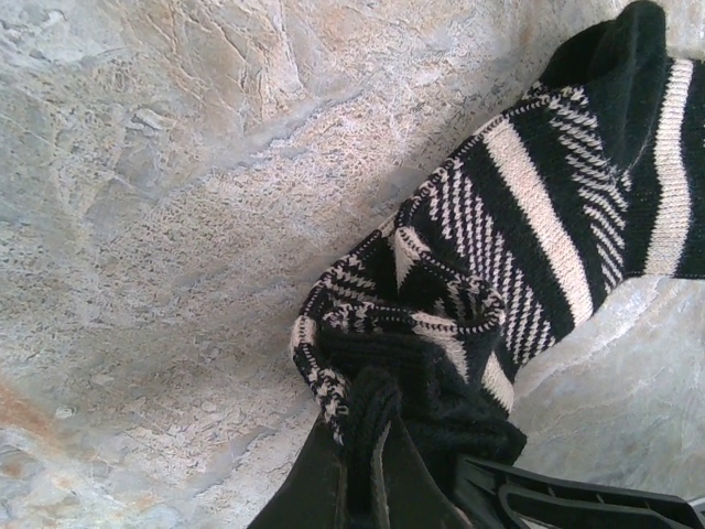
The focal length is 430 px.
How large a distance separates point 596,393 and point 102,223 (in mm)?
195

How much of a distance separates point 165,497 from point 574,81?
154mm

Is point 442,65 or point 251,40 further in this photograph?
point 442,65

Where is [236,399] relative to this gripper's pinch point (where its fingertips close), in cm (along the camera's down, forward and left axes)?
(0.3, 2.0, 3.2)

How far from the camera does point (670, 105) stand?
13.6cm

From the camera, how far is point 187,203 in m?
0.097

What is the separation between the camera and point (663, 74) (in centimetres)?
12.0

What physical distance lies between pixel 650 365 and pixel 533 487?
12.8 centimetres

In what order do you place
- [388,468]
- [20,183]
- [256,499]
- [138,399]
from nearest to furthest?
[388,468]
[20,183]
[138,399]
[256,499]

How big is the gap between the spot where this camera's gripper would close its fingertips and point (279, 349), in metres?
0.031

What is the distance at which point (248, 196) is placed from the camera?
102 mm

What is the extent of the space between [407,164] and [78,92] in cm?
7.6

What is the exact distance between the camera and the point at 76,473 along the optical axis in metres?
0.103

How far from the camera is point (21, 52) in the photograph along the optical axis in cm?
7.8

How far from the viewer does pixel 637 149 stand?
128 mm

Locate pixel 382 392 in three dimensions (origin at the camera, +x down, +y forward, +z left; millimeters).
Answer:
(23, 79, -6)

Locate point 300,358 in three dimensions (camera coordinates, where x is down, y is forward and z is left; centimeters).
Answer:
(1.9, 9.0, 1.1)

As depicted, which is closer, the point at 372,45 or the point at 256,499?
the point at 372,45

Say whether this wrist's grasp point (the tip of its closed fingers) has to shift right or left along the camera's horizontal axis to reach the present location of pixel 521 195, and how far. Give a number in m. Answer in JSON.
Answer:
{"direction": "right", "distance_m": 0.046}

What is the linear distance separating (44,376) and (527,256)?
0.126 m

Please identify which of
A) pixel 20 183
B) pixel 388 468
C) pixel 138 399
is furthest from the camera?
pixel 138 399

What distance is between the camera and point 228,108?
0.095m

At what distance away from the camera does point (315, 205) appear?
0.110m

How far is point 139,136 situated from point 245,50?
2.9cm

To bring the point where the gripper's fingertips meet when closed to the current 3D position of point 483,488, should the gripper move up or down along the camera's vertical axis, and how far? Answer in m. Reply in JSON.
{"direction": "down", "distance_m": 0.018}

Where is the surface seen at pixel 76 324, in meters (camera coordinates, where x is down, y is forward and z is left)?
(0.013, 0.094, 0.060)
